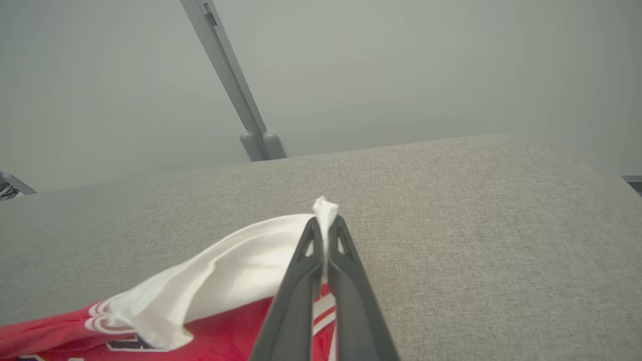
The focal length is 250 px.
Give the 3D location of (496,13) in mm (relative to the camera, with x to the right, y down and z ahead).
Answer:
(272, -290, 366)

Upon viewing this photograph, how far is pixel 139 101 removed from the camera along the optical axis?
1.869 ft

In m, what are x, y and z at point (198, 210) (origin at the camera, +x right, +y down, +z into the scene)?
(-0.138, 0.012, 0.277)

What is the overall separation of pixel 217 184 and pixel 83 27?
0.486 m

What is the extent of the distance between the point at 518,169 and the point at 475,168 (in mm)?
39

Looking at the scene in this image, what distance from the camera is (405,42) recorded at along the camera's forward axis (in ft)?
1.371

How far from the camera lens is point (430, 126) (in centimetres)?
53.2

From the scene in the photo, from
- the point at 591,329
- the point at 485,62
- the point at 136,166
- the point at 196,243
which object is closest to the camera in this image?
the point at 591,329

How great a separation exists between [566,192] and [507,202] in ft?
0.180

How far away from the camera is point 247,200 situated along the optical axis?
10.81 inches

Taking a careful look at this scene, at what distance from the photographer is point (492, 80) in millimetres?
442

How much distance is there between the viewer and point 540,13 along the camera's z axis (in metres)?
0.355

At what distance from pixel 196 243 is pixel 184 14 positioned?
446mm

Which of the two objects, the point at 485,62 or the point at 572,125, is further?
the point at 572,125

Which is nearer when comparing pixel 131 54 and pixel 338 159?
pixel 338 159

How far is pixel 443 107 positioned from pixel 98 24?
0.697 metres

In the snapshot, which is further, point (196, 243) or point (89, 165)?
point (89, 165)

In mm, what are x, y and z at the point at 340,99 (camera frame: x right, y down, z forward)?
(39, -210, 512)

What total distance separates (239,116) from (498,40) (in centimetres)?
52.7

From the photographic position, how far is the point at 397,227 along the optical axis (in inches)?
8.45

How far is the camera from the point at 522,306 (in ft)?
0.519

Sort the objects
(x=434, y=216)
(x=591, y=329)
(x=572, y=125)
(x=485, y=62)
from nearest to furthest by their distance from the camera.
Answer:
1. (x=591, y=329)
2. (x=434, y=216)
3. (x=485, y=62)
4. (x=572, y=125)

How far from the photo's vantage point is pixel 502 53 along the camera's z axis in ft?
1.335
